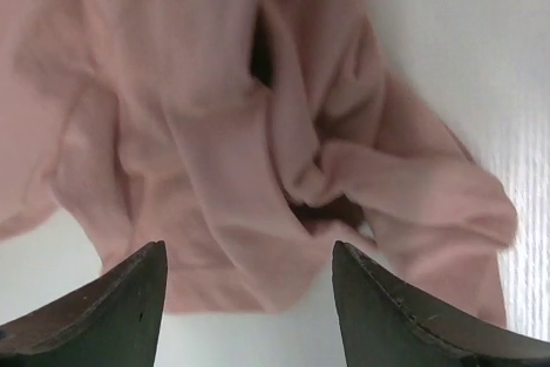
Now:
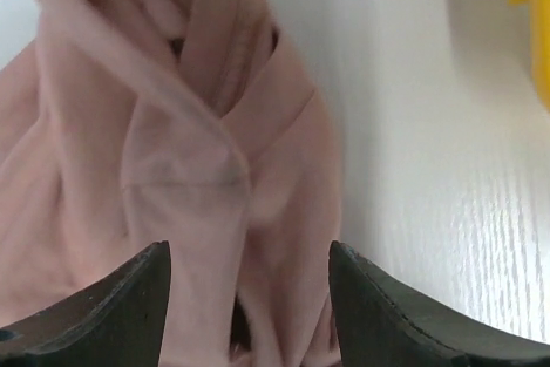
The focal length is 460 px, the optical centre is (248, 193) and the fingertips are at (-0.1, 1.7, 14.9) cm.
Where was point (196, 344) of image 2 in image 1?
[208, 79]
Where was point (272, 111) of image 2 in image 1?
out of view
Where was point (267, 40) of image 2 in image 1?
out of view
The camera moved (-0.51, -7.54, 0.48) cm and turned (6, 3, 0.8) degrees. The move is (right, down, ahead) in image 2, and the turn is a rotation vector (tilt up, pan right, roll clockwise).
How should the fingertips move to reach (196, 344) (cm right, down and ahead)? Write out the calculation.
Same point in image 1: (208, 79)
Lens distortion: small
Without the rotation = (208, 79) rotated by (-6, -3, -0.8) degrees = (183, 129)
Shift in y = 129 - 344 = -215 px
Pixels from centre = 129 - 193 = -64 px
Depth = (focal length * move down - pixels from centre * move ahead) / shift = (460 * (-7.54) - (-64) * 0.48) / (-215) = (-3468.4 - (-30.72)) / (-215) = -3437.68 / (-215) = 16.0 cm
Right of the camera = (x - centre x) * depth / focal length = (196 - 248) * 16.0 / 460 = -1.8 cm
Down from the camera = (y - centre y) * depth / focal length = (344 - 193) * 16.0 / 460 = 5.3 cm
Offset = (right, down, depth) - fingertips = (-1.8, 5.3, 16.0) - (-0.1, 1.7, 14.9) = (-1.7, 3.6, 1.1) cm
Would closing now pinch that exact spot? no
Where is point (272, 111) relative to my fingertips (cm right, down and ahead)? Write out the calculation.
Same point in image 1: out of view, so can't triangulate
Estimated depth ~ 17.5 cm
Right of the camera = (x - centre x) * depth / focal length = (272 - 248) * 17.5 / 460 = 0.9 cm
Down from the camera = (y - centre y) * depth / focal length = (111 - 193) * 17.5 / 460 = -3.1 cm
Offset = (right, down, depth) - fingertips = (0.9, -3.1, 17.5) - (-0.1, 1.7, 14.9) = (1.0, -4.8, 2.6) cm
Would closing now pinch that exact spot? no
